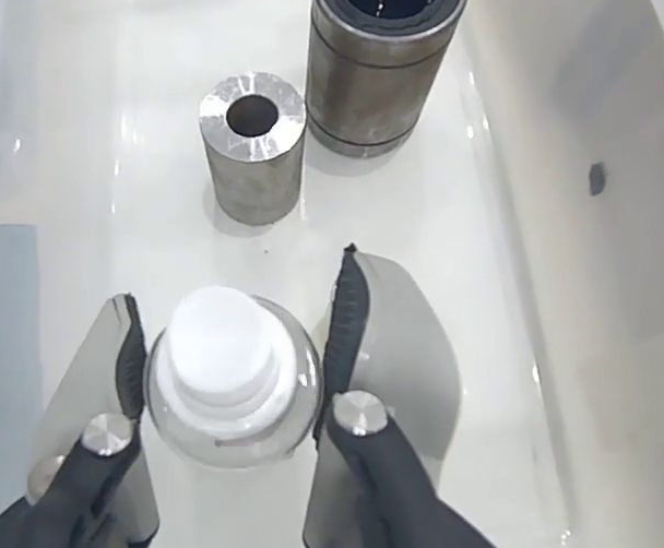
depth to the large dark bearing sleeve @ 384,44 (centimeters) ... 17.5
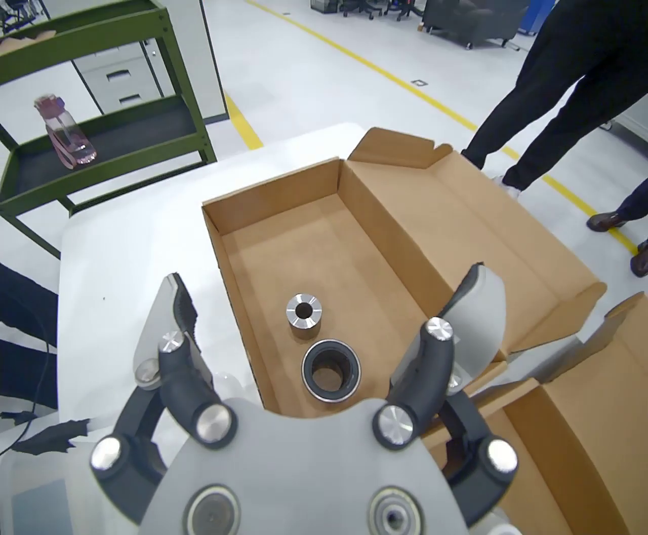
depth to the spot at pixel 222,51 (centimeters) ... 233.5
